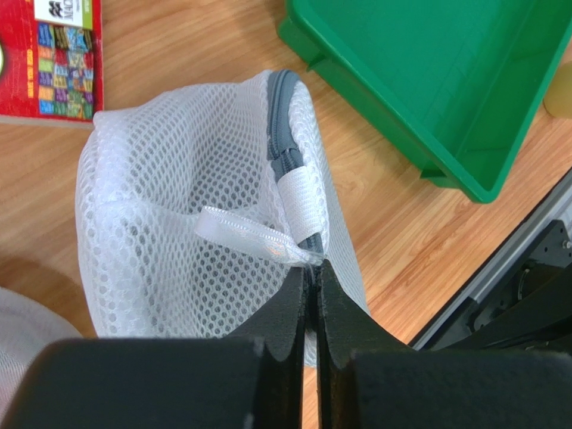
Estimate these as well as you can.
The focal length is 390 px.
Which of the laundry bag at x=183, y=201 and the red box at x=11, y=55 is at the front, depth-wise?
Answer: Of the two, the laundry bag at x=183, y=201 and the red box at x=11, y=55, the one nearest the camera is the laundry bag.
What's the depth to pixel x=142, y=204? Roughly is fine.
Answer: Pixel x=142, y=204 has a depth from the camera of 15 centimeters.
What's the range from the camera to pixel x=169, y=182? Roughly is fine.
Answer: The depth of pixel x=169, y=182 is 16 centimeters.
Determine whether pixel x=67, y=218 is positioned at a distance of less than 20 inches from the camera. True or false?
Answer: True
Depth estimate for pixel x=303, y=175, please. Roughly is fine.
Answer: Measured from the camera, pixel x=303, y=175 is 14 centimeters away.
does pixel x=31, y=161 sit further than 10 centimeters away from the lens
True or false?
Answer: True
